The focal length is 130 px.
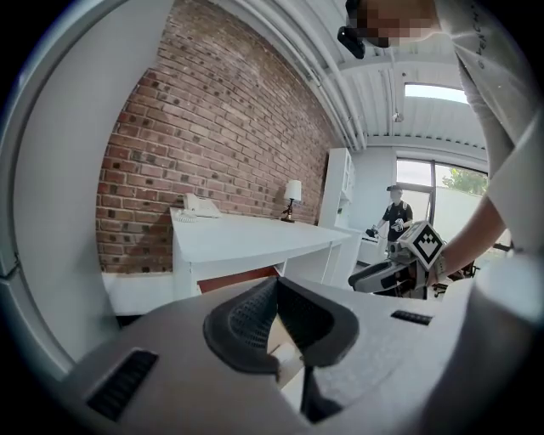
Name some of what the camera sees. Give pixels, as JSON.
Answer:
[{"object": "desk", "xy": [246, 233]}]

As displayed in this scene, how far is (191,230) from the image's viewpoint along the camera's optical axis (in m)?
0.29

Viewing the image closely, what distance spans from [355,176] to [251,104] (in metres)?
2.43

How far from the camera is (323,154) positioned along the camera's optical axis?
1.72 m

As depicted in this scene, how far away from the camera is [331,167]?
1.70m

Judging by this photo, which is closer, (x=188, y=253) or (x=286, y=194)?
(x=188, y=253)

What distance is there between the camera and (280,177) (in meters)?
1.15

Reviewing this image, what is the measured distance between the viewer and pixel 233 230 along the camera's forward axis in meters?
0.40

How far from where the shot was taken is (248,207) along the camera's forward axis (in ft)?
3.13

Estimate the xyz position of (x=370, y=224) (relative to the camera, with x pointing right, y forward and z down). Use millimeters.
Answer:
(1975, 2284, 166)

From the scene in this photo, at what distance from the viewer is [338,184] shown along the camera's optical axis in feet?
5.36

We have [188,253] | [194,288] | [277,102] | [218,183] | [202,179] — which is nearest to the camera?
[188,253]

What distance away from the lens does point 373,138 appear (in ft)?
7.17

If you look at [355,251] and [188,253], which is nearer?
[188,253]

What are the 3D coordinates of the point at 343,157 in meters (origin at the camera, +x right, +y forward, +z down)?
(0.986, 1.596, -0.839)

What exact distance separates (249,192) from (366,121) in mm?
2797

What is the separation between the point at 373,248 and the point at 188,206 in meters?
3.04

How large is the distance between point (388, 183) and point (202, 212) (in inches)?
125.64
